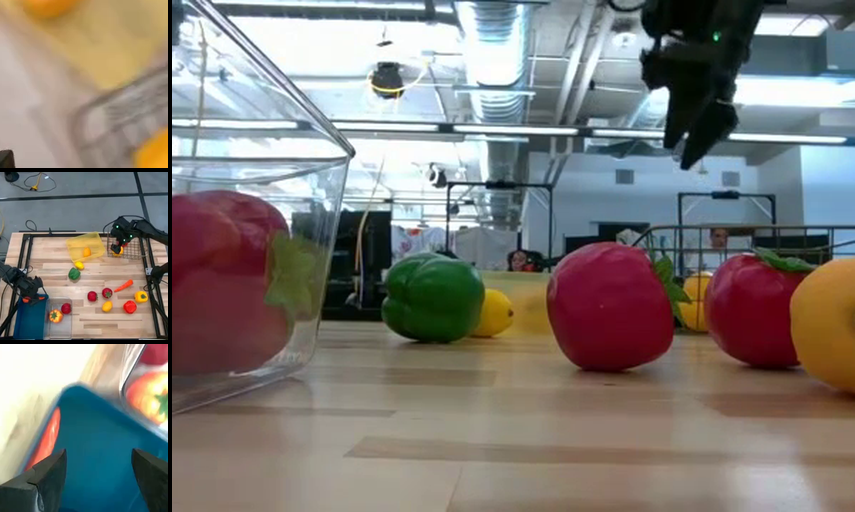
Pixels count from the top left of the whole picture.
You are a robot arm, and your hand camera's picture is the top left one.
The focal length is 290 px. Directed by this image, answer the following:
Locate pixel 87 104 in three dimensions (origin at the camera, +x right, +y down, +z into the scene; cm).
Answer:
(0.4, 2.3, 31.8)

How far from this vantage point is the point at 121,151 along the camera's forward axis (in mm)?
307

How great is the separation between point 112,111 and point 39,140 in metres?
0.09

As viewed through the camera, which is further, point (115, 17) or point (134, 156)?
point (115, 17)

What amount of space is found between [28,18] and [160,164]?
21.4cm

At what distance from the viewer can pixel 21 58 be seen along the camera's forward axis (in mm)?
331

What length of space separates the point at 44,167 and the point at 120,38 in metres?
0.17

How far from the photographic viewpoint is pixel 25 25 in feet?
1.10

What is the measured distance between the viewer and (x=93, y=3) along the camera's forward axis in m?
0.33

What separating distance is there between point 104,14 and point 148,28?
0.05m

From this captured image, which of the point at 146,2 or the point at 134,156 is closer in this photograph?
the point at 134,156

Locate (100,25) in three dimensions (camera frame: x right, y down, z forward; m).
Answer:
(0.019, -0.064, 0.330)

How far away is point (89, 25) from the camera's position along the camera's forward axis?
1.085 ft

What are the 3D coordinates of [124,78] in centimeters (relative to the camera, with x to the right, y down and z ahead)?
(4.5, -0.5, 31.9)

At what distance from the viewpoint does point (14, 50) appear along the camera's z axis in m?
0.33

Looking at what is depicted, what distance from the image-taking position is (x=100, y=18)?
0.33 meters

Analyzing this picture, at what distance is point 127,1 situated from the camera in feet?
1.09

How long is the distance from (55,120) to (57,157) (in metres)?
0.04

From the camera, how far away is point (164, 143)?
254 millimetres
